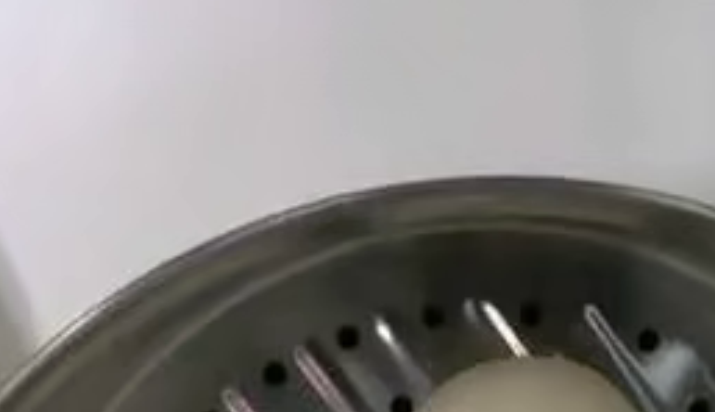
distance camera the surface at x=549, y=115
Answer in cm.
41.2 cm
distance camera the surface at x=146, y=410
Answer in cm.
25.9 cm
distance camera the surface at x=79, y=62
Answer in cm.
42.8 cm
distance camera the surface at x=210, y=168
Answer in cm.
42.0 cm
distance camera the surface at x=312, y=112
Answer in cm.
41.9 cm
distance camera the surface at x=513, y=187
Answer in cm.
19.0 cm
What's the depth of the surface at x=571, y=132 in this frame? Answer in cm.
41.1 cm
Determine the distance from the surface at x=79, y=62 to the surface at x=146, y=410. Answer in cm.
21.4 cm
